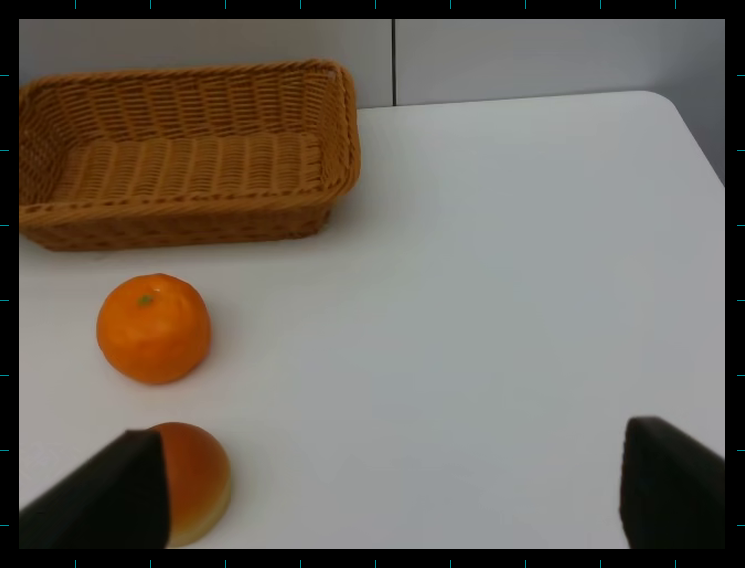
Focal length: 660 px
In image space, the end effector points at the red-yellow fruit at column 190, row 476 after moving down.
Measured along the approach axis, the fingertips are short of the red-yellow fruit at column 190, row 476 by 7 inches.
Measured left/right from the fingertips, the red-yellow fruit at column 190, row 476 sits 4 inches left.
